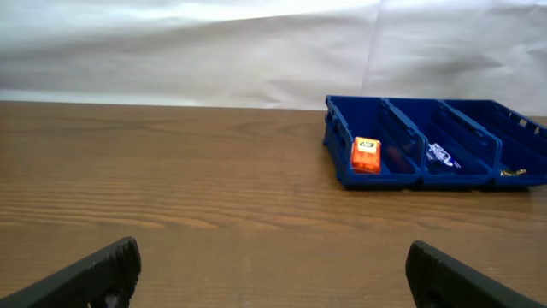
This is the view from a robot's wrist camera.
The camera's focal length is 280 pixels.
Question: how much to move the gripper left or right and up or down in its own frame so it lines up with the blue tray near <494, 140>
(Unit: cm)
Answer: right: 27.9 centimetres and down: 7.0 centimetres

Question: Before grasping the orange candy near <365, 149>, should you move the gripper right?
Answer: yes

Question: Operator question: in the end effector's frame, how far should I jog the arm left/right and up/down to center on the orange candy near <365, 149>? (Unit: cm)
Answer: right: 12.0 centimetres and down: 9.5 centimetres

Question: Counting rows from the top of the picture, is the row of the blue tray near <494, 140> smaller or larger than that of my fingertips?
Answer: smaller

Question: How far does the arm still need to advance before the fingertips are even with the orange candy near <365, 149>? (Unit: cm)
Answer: roughly 29.3 centimetres

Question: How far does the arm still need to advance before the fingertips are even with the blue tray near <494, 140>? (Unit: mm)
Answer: roughly 277 millimetres

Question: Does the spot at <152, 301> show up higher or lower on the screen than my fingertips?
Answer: lower

